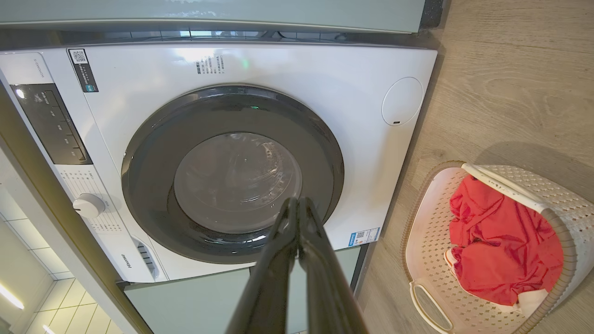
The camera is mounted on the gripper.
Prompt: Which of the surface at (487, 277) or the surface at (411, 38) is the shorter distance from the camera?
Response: the surface at (487, 277)

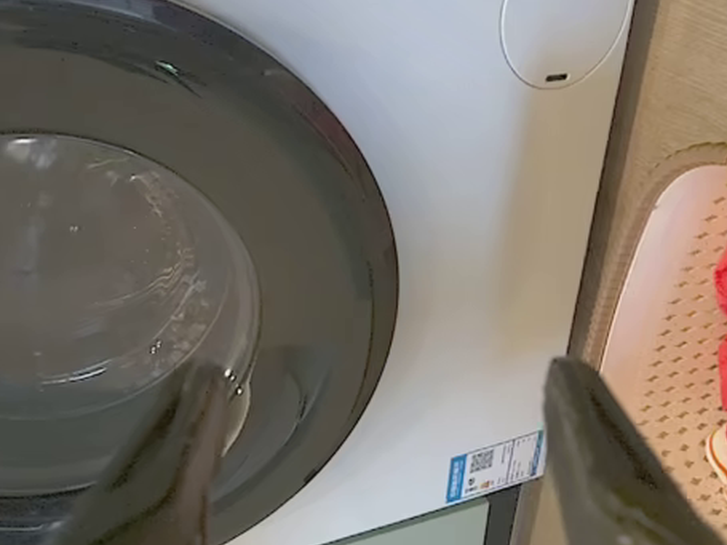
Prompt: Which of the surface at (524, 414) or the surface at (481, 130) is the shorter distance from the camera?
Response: the surface at (481, 130)

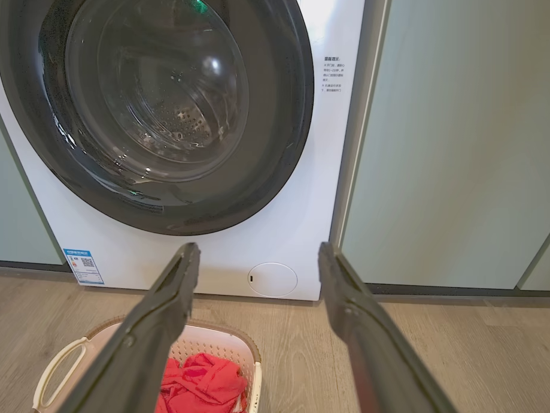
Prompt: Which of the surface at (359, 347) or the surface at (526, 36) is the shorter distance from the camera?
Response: the surface at (359, 347)

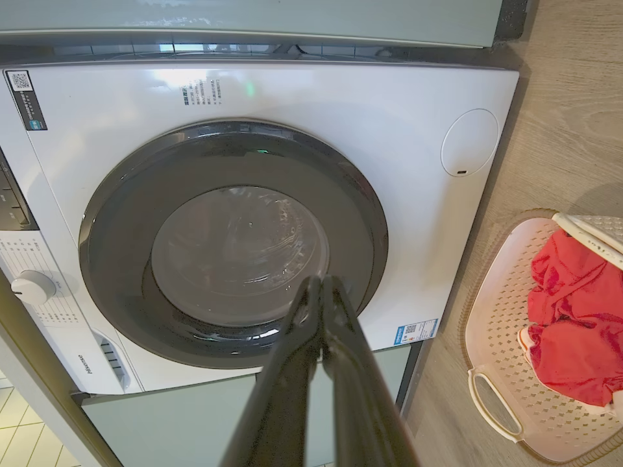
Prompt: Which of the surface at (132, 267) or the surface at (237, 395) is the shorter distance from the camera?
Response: the surface at (132, 267)

